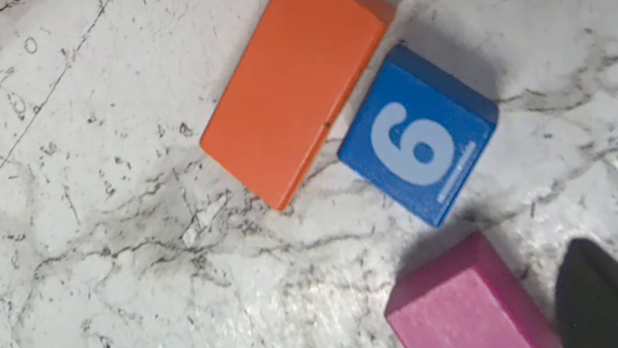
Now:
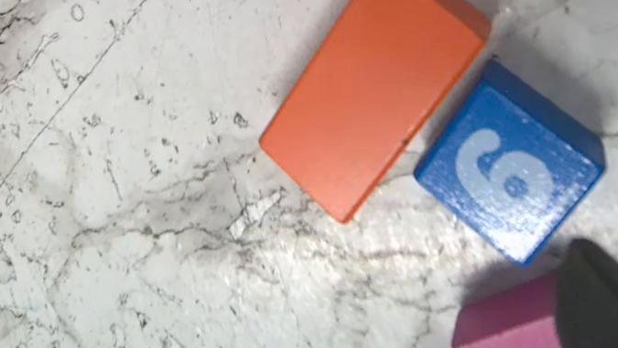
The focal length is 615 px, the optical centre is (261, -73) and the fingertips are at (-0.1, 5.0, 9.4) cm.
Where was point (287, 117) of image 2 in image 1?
[222, 120]
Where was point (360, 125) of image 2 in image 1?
[287, 118]
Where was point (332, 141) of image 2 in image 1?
[265, 137]
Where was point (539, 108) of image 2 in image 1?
[442, 82]
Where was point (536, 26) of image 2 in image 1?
[434, 9]
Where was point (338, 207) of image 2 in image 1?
[276, 200]
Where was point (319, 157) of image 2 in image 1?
[254, 154]
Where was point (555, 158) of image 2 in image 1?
[453, 121]
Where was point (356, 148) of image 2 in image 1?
[286, 141]
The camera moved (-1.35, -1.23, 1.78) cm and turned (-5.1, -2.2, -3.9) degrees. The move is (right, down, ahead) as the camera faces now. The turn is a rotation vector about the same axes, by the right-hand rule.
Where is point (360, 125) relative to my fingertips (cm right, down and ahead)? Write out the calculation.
Match in image 1: (287, 118)
Lens distortion: small
With the camera's turn undone = (287, 118) rotated by (5.1, 2.2, 3.9) degrees = (299, 62)
Disparity in y = 62 - 125 = -63 px
Pixels from centre = 62 - (-73) = 135 px
Depth = (focal length * move down - pixels from centre * move ahead) / disparity = (615 * (-1.23) - 135 * 1.78) / (-63) = (-756.45 - 240.3) / (-63) = -996.75 / (-63) = 15.8 cm
Right of the camera ≈ 2.5 cm
Down from the camera ≈ 4.8 cm
From the fingertips = (right, down, depth) - fingertips = (2.5, 4.8, 15.8) - (-0.1, 5.0, 9.4) = (2.6, -0.2, 6.4) cm
If I closed now, would that point be between the fingertips? no
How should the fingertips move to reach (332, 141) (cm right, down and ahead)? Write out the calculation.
Match in image 1: (265, 137)
Lens distortion: small
With the camera's turn undone = (265, 137) rotated by (5.1, 2.2, 3.9) degrees = (276, 78)
Disparity in y = 78 - 141 = -63 px
Pixels from centre = 78 - (-73) = 151 px
Depth = (focal length * move down - pixels from centre * move ahead) / disparity = (615 * (-1.23) - 151 * 1.78) / (-63) = (-756.45 - 268.78) / (-63) = -1025.23 / (-63) = 16.3 cm
Right of the camera ≈ 1.9 cm
Down from the camera ≈ 5.3 cm
From the fingertips = (right, down, depth) - fingertips = (1.9, 5.3, 16.3) - (-0.1, 5.0, 9.4) = (2.0, 0.3, 6.9) cm
If I closed now, would that point be between the fingertips? no
